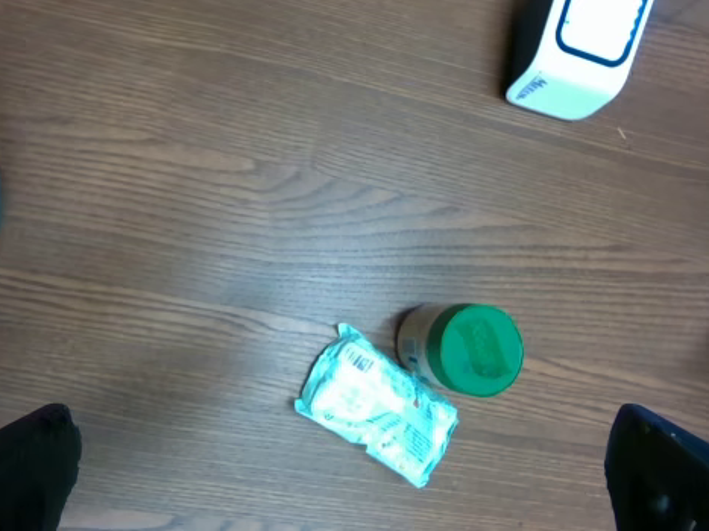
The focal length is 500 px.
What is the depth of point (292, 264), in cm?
40.9
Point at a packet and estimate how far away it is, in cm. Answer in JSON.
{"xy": [366, 401], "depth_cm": 38.4}
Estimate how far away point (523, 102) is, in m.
0.464
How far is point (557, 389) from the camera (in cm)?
44.9
